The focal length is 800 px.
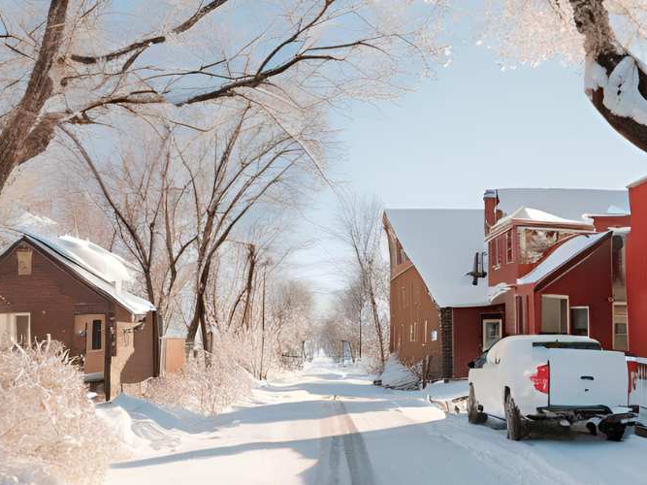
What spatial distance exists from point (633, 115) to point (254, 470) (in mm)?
6303

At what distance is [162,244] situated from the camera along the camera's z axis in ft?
107

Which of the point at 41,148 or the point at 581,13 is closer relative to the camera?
the point at 581,13

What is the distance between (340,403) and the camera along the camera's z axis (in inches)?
973

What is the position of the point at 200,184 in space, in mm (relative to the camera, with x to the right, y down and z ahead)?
(-4526, -2113, 28886)

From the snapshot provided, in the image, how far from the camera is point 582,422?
13.1 meters

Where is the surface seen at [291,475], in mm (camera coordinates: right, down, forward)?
(-421, 2993, 10229)

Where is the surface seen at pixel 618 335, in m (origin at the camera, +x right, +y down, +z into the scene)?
(9.54, 3.02, 26.91)

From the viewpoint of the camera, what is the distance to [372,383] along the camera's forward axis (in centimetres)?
4415

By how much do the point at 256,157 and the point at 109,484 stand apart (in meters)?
20.3

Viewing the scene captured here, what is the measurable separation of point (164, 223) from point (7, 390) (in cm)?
2107

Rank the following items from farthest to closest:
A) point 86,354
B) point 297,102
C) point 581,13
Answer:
1. point 86,354
2. point 297,102
3. point 581,13

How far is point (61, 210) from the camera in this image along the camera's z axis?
33.4 metres

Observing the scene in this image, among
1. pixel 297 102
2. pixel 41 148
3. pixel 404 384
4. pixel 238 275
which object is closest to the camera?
pixel 41 148

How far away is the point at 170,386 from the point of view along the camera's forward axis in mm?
22112

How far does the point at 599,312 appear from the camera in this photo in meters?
26.9

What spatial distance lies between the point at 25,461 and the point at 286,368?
2292 inches

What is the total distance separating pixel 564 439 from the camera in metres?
13.8

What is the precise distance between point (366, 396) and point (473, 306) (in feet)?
20.2

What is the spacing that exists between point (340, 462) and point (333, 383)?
3297cm

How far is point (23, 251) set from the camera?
26331mm

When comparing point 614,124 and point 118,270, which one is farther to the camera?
point 118,270
